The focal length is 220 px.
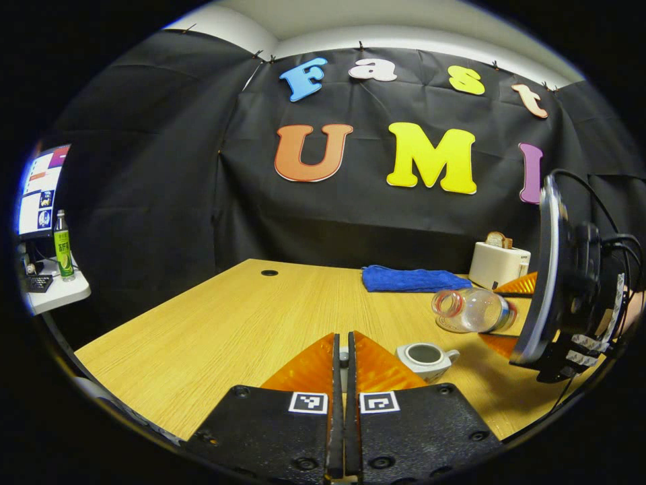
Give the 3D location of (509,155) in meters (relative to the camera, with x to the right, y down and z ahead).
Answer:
(0.739, -0.416, 0.556)

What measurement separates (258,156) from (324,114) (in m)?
0.337

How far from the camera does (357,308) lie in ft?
1.449

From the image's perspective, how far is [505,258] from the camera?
1.458ft

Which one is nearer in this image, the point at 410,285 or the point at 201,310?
the point at 201,310

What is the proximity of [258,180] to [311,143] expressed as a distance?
0.262 meters

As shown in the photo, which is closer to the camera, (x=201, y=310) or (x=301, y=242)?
(x=201, y=310)

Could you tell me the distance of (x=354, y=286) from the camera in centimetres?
57.7

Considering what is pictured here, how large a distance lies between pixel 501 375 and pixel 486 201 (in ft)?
2.261

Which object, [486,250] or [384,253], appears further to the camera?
[384,253]

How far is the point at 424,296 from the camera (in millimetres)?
509

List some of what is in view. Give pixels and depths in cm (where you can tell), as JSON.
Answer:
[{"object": "blue cloth", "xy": [412, 278], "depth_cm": 58.0}, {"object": "monitor", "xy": [38, 201]}, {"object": "white toaster", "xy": [500, 263], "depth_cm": 46.2}, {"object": "desk", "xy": [240, 323], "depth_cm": 33.9}, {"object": "green bottle", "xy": [61, 246]}, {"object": "teapot", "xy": [425, 357], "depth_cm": 19.3}]

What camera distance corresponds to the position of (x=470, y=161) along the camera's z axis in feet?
2.015

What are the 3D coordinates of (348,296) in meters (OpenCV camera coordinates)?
(0.062, 0.150, 0.506)

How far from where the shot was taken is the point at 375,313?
1.366 feet

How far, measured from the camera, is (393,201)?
0.703 metres

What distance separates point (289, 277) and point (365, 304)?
0.257m

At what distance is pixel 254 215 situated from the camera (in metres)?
0.818
